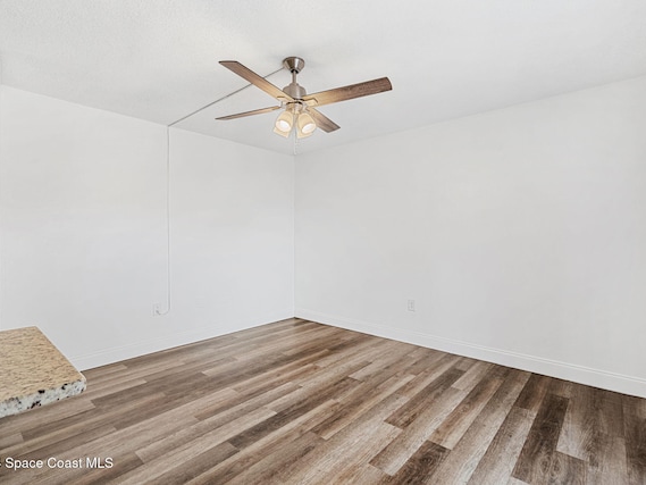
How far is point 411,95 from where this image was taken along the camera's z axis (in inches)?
111

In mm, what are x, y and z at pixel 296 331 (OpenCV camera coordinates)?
(-323, 1093, 4167)

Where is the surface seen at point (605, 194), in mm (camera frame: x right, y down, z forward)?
(2166, -365, 2594)

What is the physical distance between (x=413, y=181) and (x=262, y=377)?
2487 mm

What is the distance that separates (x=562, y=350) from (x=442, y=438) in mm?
1531

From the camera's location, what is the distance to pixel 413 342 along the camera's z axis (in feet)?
12.0

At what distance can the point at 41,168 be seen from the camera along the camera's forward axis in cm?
278

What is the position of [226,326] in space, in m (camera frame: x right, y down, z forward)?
(-1.16, 1.01, 4.06)

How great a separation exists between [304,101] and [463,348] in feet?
8.87

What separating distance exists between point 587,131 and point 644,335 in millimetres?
1587

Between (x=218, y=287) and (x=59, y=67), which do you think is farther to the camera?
(x=218, y=287)

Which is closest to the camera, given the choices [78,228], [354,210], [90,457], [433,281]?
[90,457]

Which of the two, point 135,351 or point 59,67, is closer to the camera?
point 59,67

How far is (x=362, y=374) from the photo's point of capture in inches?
113

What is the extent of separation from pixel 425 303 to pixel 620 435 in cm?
180

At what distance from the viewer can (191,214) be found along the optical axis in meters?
3.76

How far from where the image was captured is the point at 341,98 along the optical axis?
6.64 ft

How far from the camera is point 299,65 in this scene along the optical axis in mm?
2234

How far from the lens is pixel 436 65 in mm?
2322

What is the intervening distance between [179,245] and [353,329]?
2260 millimetres

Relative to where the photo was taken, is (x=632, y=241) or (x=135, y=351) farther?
(x=135, y=351)

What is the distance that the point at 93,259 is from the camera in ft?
10.1

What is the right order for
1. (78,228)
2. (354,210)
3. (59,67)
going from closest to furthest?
(59,67) < (78,228) < (354,210)
